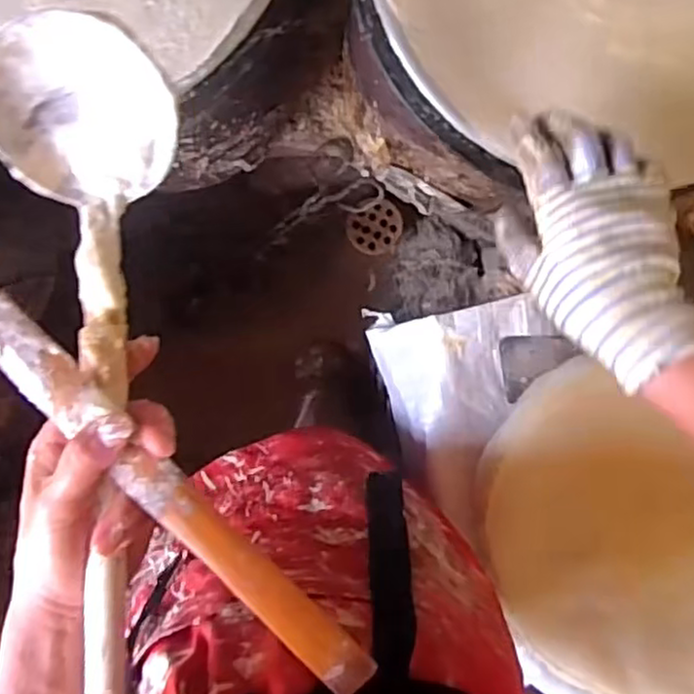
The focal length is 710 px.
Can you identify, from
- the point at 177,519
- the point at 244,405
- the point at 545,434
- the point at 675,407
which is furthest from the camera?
the point at 244,405

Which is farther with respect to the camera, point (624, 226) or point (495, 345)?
point (495, 345)

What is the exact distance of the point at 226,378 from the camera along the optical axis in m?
1.401

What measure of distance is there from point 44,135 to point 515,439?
516mm

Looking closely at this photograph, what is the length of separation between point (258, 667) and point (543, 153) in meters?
0.353

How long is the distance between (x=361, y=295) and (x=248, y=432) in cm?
35.4

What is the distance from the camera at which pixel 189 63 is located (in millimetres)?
499

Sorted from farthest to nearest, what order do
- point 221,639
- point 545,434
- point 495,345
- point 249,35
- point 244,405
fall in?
1. point 244,405
2. point 495,345
3. point 545,434
4. point 249,35
5. point 221,639

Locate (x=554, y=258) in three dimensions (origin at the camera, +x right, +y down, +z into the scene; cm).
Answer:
(12.2, -5.2, 42.4)

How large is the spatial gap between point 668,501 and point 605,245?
38.1cm

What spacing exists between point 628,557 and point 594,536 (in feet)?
0.124

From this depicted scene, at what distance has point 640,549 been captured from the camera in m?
0.711

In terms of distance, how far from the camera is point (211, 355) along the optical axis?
1390mm

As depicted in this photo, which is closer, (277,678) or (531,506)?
(277,678)

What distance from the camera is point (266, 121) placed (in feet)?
2.721

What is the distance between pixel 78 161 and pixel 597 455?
541 mm

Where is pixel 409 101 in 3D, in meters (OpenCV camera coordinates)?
(0.046, -0.184, 0.531)

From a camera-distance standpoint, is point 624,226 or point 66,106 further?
point 624,226

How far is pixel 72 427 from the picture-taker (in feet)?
1.110

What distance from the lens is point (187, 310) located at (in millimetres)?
1473

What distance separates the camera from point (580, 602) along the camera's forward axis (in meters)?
0.740

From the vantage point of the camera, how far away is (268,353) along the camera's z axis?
1.419m

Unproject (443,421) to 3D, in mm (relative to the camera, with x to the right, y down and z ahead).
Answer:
(101, 79, 761)
